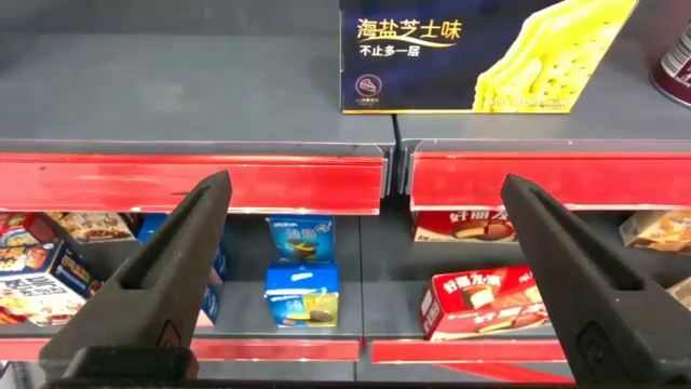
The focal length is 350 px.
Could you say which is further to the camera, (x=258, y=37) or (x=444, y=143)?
(x=258, y=37)

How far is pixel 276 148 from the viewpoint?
0.233 meters

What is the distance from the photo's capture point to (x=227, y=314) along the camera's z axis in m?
0.554

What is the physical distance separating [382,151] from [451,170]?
0.048m

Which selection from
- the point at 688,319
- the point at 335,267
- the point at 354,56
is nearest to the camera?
the point at 688,319

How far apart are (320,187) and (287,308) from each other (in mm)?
310

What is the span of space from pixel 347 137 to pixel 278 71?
9.4cm

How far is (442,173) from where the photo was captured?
9.32 inches

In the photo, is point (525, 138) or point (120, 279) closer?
point (120, 279)

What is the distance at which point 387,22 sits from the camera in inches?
7.91

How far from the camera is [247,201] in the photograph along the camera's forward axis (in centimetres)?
24.4

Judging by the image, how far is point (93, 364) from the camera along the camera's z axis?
2.32 inches

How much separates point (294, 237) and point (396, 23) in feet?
1.276

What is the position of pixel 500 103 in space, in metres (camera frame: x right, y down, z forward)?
(0.108, -0.062, 0.241)

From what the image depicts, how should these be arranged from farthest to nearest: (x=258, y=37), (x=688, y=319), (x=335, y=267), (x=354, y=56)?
(x=335, y=267) → (x=258, y=37) → (x=354, y=56) → (x=688, y=319)

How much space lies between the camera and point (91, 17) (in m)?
0.327

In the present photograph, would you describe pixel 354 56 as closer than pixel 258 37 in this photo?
Yes

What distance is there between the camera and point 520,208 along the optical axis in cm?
11.2

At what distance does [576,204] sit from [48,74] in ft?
1.358

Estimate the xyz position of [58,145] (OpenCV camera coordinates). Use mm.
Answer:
(-187, -32, 230)

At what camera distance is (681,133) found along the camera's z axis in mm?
233

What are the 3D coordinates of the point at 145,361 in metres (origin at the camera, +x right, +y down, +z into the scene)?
(-0.034, 0.029, 0.060)

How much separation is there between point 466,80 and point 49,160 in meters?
0.275
